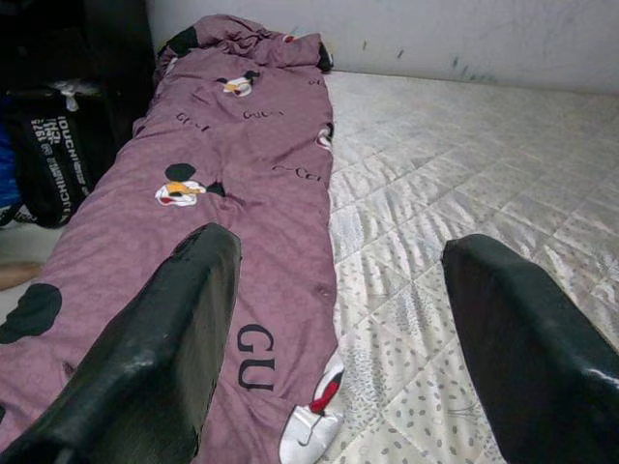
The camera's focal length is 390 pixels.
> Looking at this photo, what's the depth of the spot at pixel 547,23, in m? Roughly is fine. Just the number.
1.25
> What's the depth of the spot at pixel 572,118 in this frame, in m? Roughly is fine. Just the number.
1.17
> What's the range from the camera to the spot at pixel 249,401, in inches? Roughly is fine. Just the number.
15
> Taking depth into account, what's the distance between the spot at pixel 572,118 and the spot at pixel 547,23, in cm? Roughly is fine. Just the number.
33
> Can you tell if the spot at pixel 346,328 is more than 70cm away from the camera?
no
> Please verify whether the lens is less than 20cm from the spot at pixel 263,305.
no
